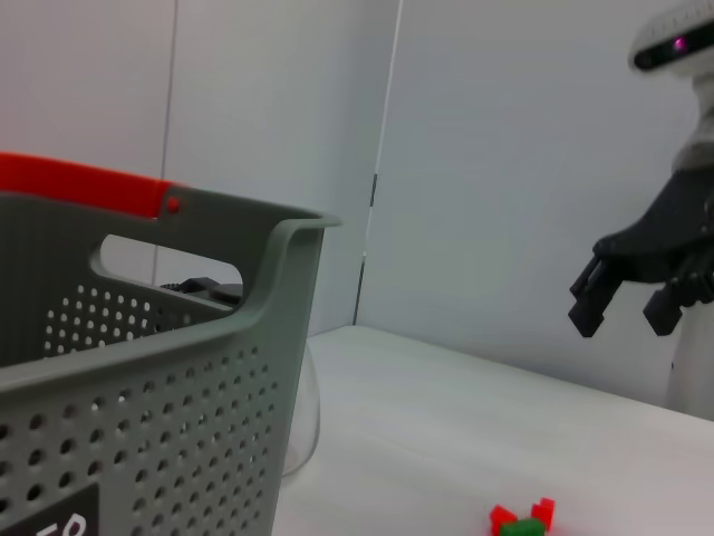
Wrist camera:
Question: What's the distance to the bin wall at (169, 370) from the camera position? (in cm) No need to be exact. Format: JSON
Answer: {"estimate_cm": 23}

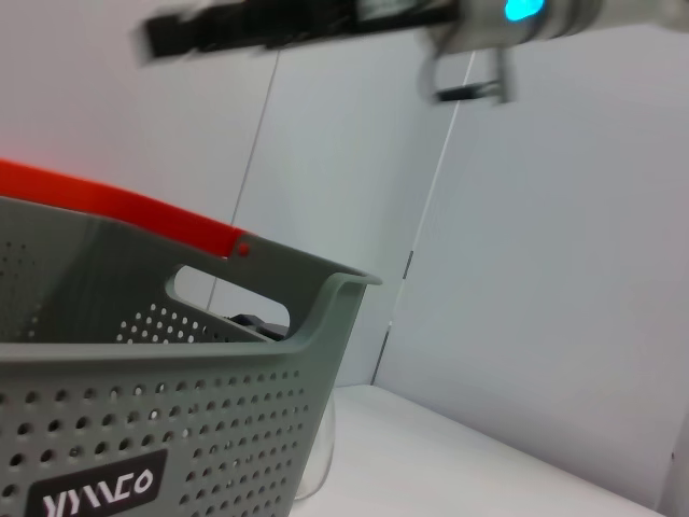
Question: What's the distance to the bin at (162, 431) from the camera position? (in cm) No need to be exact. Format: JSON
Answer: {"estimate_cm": 25}

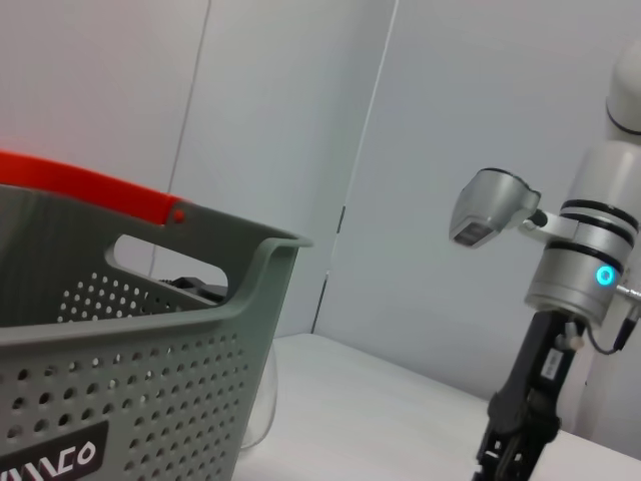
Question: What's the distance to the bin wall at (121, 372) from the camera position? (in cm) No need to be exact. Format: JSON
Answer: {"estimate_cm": 24}

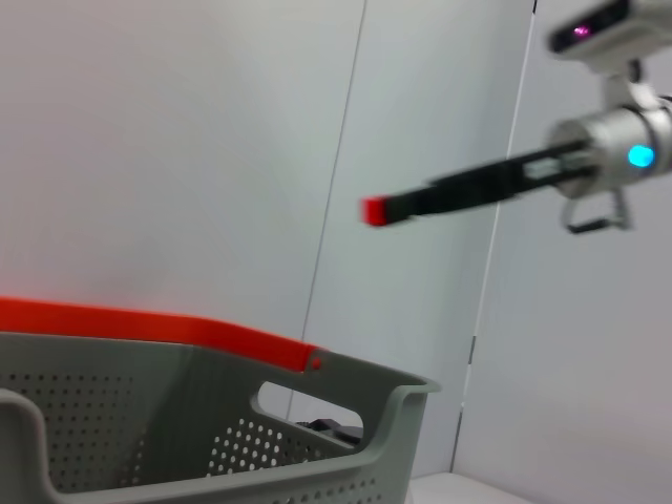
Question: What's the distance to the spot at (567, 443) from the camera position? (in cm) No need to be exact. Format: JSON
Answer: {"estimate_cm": 90}

